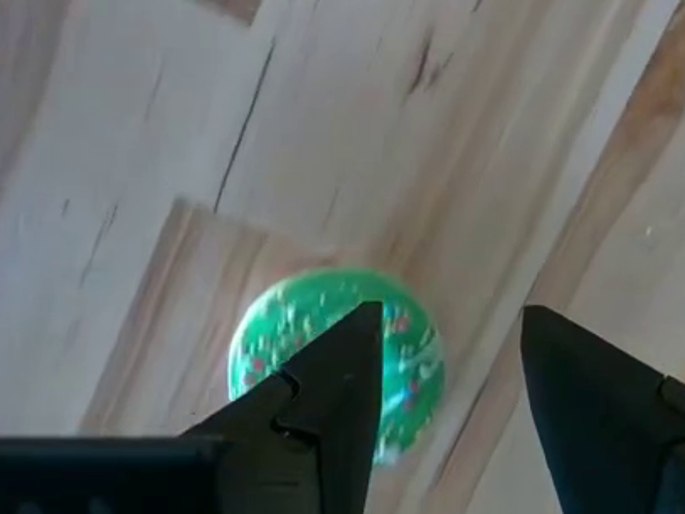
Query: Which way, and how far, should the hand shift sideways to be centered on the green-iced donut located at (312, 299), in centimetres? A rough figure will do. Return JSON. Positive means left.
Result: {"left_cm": 3}
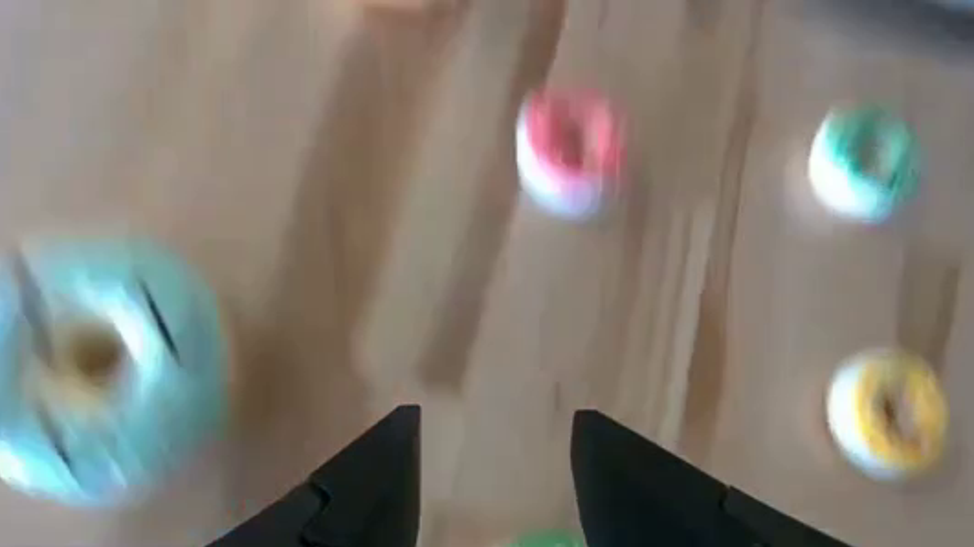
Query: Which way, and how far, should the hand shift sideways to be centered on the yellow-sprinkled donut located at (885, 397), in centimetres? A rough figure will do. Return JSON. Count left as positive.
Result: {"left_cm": -17}
